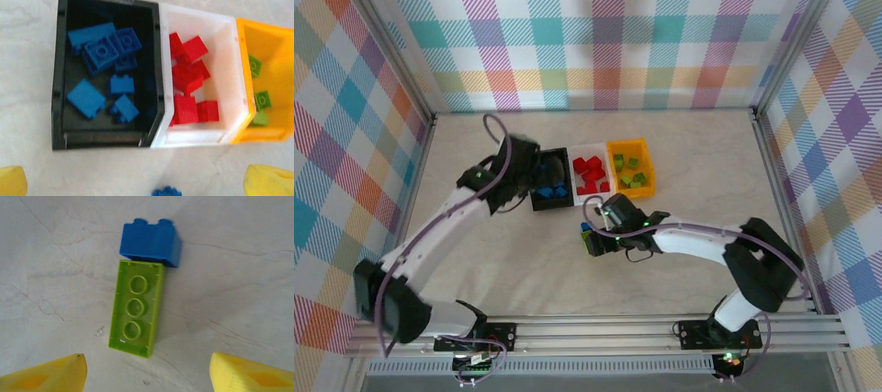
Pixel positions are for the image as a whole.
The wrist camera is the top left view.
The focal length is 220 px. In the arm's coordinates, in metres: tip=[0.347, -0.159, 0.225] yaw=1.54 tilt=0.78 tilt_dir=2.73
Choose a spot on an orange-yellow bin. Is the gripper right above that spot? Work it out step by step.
Orange-yellow bin: pixel (292, 49)
Spot straight below the gripper: (79, 160)
Gap right in the picture ≈ 0.312 m
Gap up in the picture ≈ 0.163 m
Picture right, in the arm's axes = (cos(yaw), sin(yaw)) = (cos(1.54), sin(1.54)) = (0.031, 1.000)
Picture up, in the arm's axes = (-sin(yaw), cos(yaw)) = (-1.000, 0.031)
Move = gap right × picture right + gap up × picture up = 0.312 × (0.031, 1.000) + 0.163 × (-1.000, 0.031) = (-0.153, 0.317) m
Target = tip + move = (0.347, -0.159) + (-0.153, 0.317) = (0.194, 0.158) m
Distance to move = √((-0.153)² + 0.317²) = 0.352 m
Lined up (within 0.02 m)? 0.352 ≥ 0.02, so no
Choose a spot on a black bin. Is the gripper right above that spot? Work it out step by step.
Black bin: pixel (56, 71)
Spot straight below the gripper: (79, 160)
Gap right in the picture ≈ -0.036 m
Gap up in the picture ≈ 0.088 m
Picture right, in the arm's axes = (cos(yaw), sin(yaw)) = (cos(1.54), sin(1.54)) = (0.031, 1.000)
Picture up, in the arm's axes = (-sin(yaw), cos(yaw)) = (-1.000, 0.031)
Move = gap right × picture right + gap up × picture up = -0.036 × (0.031, 1.000) + 0.088 × (-1.000, 0.031) = (-0.089, -0.033) m
Target = tip + move = (0.347, -0.159) + (-0.089, -0.033) = (0.258, -0.192) m
Distance to move = √((-0.089)² + (-0.033)²) = 0.095 m
Lined up (within 0.02 m)? 0.095 ≥ 0.02, so no
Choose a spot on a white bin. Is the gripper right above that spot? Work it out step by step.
White bin: pixel (208, 22)
Spot straight below the gripper: (79, 160)
Gap right in the picture ≈ 0.158 m
Gap up in the picture ≈ 0.185 m
Picture right, in the arm's axes = (cos(yaw), sin(yaw)) = (cos(1.54), sin(1.54)) = (0.031, 1.000)
Picture up, in the arm's axes = (-sin(yaw), cos(yaw)) = (-1.000, 0.031)
Move = gap right × picture right + gap up × picture up = 0.158 × (0.031, 1.000) + 0.185 × (-1.000, 0.031) = (-0.180, 0.164) m
Target = tip + move = (0.347, -0.159) + (-0.180, 0.164) = (0.167, 0.005) m
Distance to move = √((-0.180)² + 0.164²) = 0.244 m
Lined up (within 0.02 m)? 0.244 ≥ 0.02, so no
